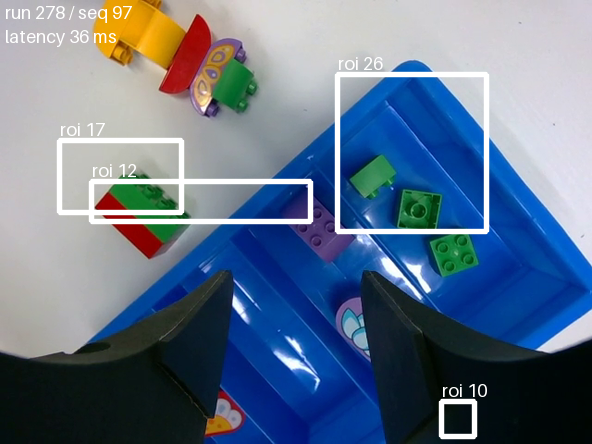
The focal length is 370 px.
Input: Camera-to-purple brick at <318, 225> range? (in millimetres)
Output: 296 mm
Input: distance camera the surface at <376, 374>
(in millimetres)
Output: 124 mm
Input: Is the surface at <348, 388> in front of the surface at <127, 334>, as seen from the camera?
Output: no
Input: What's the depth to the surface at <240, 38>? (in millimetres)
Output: 307 mm
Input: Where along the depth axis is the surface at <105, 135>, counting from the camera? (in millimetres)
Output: 325 mm
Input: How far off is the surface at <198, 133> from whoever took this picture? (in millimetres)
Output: 319 mm
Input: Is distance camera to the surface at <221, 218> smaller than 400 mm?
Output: yes
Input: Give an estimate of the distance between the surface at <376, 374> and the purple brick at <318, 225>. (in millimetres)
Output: 181 mm
